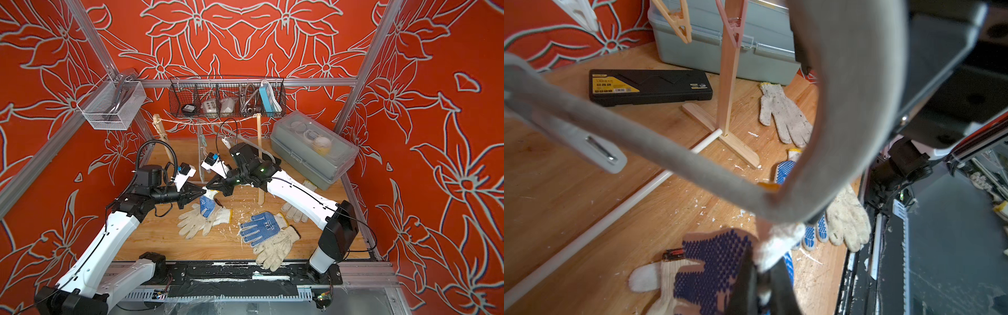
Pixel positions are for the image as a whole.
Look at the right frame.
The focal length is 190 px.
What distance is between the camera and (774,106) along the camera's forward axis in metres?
0.548

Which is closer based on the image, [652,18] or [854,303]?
[854,303]

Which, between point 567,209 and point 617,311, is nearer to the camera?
point 617,311

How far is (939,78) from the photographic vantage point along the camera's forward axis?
0.191 ft

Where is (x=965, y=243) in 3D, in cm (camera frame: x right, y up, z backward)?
(53.7, -20.6, -48.0)

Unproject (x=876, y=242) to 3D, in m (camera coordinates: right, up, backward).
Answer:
(0.261, -0.171, -0.410)

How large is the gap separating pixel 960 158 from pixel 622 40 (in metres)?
1.112

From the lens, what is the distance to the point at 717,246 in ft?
0.415

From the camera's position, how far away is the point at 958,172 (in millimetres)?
651

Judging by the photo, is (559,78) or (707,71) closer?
(559,78)

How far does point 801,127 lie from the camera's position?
53.2 centimetres

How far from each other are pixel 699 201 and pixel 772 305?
12.17 inches

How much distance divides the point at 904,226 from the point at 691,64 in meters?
0.674

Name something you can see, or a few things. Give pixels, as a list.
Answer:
- grey hanger (651,148)

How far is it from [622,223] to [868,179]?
21.29 inches

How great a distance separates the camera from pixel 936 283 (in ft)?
1.307

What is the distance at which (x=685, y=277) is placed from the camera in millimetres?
178

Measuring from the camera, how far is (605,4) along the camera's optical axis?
44.5 centimetres
